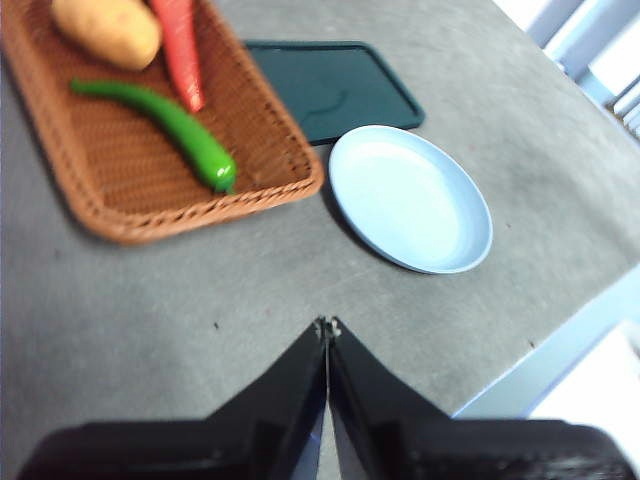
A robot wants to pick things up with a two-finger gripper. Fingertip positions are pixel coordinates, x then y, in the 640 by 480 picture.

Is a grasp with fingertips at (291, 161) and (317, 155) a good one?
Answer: No

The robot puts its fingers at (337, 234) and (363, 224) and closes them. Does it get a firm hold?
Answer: Yes

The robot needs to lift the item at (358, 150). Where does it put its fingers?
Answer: [[418, 262], [420, 284]]

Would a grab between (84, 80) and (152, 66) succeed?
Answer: No

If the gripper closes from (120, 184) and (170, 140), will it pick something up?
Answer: No

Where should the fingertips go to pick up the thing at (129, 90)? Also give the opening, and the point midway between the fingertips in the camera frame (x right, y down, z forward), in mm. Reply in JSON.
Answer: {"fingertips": [[156, 164], [221, 142]], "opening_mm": 68, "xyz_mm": [-120, -78, 400]}

